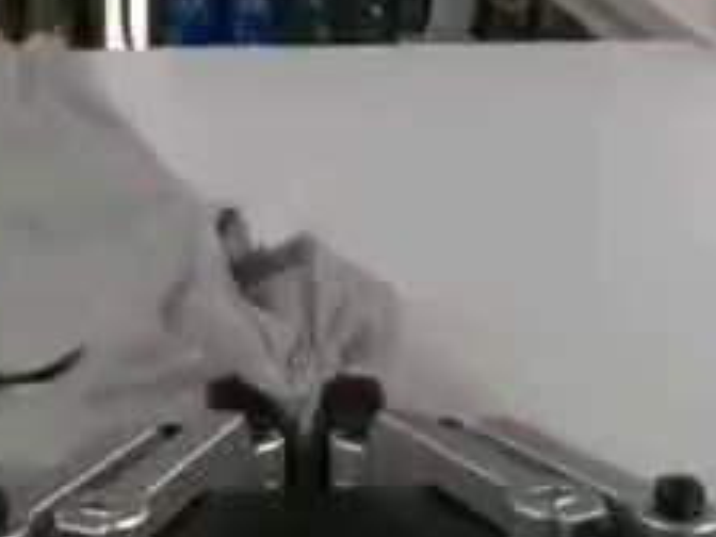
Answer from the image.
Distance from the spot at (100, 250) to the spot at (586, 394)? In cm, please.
Around 17.7 cm.
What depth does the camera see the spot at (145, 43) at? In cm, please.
Around 124.6 cm.
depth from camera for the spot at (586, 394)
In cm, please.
37.1 cm.
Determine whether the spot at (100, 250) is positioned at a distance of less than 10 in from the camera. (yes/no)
No.
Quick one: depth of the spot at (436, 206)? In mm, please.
Approximately 466 mm.
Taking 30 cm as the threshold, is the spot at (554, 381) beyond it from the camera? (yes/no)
Yes.
